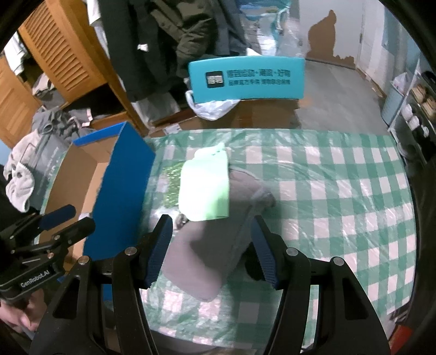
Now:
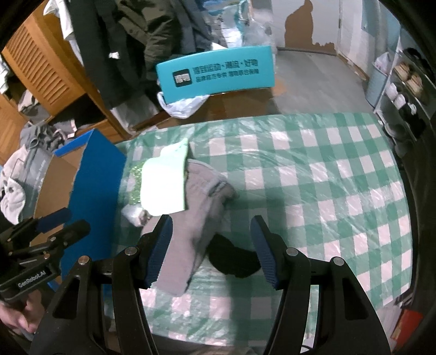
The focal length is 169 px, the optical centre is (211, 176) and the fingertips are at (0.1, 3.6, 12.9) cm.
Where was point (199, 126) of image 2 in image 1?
[236, 132]
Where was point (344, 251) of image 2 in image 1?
[360, 263]
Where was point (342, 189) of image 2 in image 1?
[362, 206]
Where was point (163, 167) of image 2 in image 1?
[205, 171]
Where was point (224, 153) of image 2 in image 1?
[261, 162]
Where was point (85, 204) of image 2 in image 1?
[113, 202]
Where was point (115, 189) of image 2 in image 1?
[142, 188]
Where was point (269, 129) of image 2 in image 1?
[303, 143]
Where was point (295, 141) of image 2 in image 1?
[325, 158]
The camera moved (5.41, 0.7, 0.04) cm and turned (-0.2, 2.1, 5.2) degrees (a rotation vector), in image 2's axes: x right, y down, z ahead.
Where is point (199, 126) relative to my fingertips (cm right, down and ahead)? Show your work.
Same point in image 1: (236, 132)
Lens distortion: small
With the camera's turn undone = (236, 132) rotated by (0.2, -2.1, -5.2) degrees = (226, 130)
Disparity in x = 226 − 199 = 27 px
Pixels from centre = 226 − 211 = 15 px
Depth = (focal length × move right − pixels from centre × move ahead) / disparity = (169 × 5.41 − 15 × 0.04) / 27 = (914.29 − 0.6) / 27 = 913.69 / 27 = 33.8 cm
Right of the camera ≈ -2.3 cm
Down from the camera ≈ -10.4 cm
Offset = (right, down, depth) − fingertips = (-2.3, -10.4, 33.8) − (0.1, 3.6, 12.9) = (-2.4, -14.0, 20.9) cm
If I closed now, would that point be between the fingertips? no
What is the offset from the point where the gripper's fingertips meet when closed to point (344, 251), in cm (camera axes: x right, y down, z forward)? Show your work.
Same point in image 1: (360, 263)
Lens distortion: too large to triangulate
Depth by eye ≈ 18.5 cm
Right of the camera ≈ 21.4 cm
Down from the camera ≈ 11.9 cm
Offset = (right, down, depth) − fingertips = (21.4, 11.9, 18.5) − (0.1, 3.6, 12.9) = (21.3, 8.3, 5.6) cm
If I closed now, would that point be between the fingertips? no
